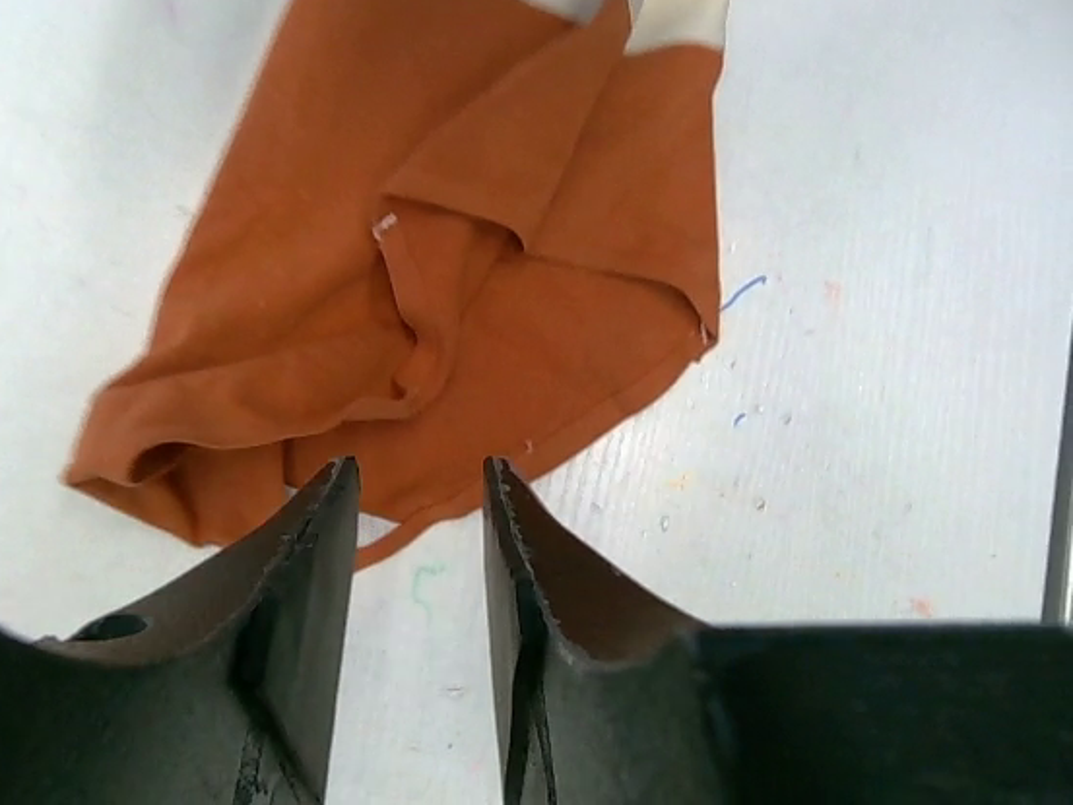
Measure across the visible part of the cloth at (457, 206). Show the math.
Physical size ~ 17.9 cm
Edges: (249, 105), (715, 331)
Size in the image = sqrt((715 - 249)**2 + (331 - 105)**2) = 518 px
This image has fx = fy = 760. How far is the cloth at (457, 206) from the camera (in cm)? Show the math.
Distance = focal length * physical size / size in the image = 760 * 17.9 / 518 = 26.3 cm
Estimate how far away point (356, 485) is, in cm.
13.7
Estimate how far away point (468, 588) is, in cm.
25.3
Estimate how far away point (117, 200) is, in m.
0.253
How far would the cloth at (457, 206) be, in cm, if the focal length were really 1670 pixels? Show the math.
Distance = focal length * physical size / size in the image = 1670 * 17.9 / 518 = 57.7 cm
